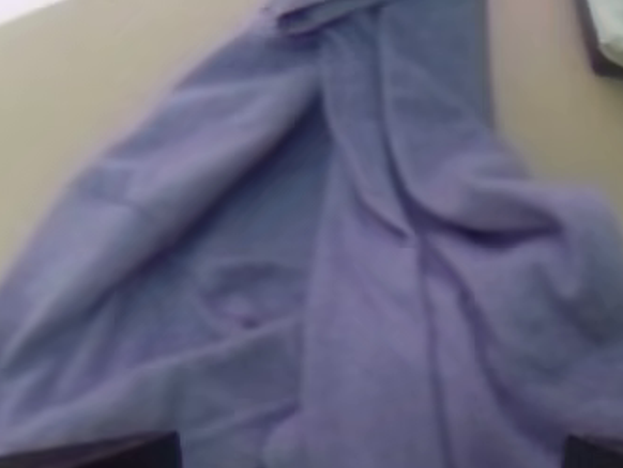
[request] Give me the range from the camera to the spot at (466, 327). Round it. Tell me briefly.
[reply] Roughly 0.26 meters from the viewpoint.
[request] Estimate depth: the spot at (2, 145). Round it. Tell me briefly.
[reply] The camera is 0.34 meters from the spot at (2, 145).
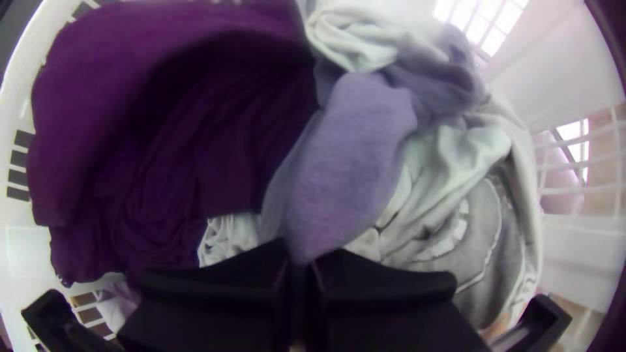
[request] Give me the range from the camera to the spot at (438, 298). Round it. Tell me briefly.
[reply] Roughly 0.04 meters from the viewpoint.
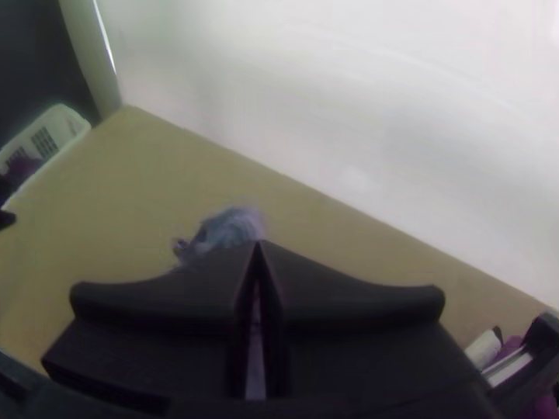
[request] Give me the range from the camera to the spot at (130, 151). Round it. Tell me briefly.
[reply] Roughly 0.52 meters from the viewpoint.
